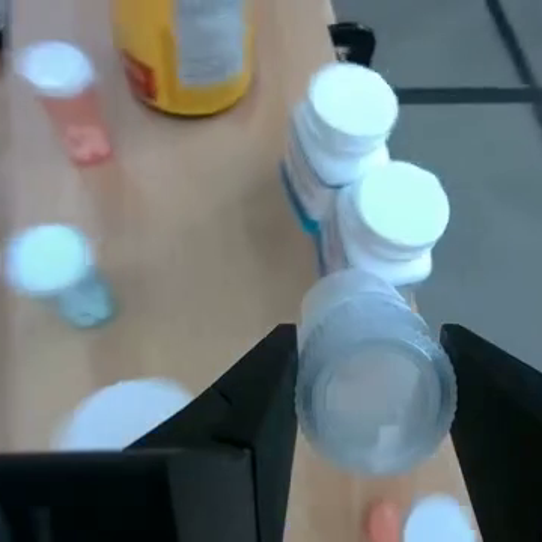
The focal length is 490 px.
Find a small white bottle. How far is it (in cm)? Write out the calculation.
Pixel: (347, 112)
Edges: (326, 214), (353, 66)
Size in the image = √((353 − 326)² + (214 − 66)²) = 150 px
Real size ≈ 7.0 cm
Depth = focal length × real size ÷ size in the image = 490 × 7.0 ÷ 150 = 22.9 cm
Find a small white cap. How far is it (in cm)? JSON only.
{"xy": [45, 258], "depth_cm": 18.1}
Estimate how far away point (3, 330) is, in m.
0.365
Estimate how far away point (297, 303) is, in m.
0.261
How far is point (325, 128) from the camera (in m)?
0.216
